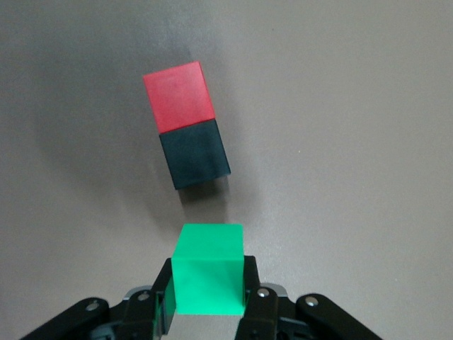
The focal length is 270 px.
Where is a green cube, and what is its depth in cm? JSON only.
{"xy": [208, 256], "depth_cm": 13.0}
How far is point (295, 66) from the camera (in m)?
0.20
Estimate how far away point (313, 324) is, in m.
0.10
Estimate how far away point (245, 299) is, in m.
0.12
